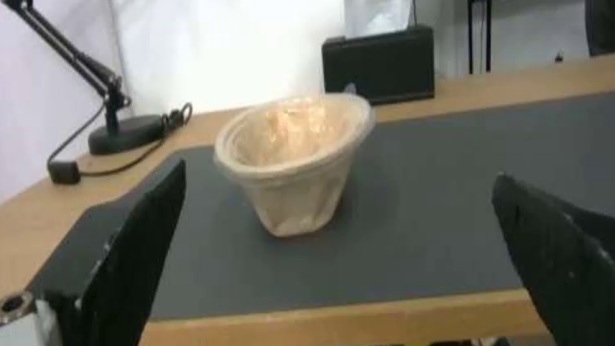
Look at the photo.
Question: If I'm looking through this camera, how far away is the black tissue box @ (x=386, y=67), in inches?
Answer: Maybe 28.0 inches.

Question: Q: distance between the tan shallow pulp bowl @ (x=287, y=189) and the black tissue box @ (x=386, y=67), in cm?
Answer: About 45.1 centimetres apart.

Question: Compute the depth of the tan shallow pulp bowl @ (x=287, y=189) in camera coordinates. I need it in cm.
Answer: Maybe 32.1 centimetres.

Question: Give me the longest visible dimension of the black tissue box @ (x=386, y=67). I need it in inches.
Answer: Maybe 7.6 inches.

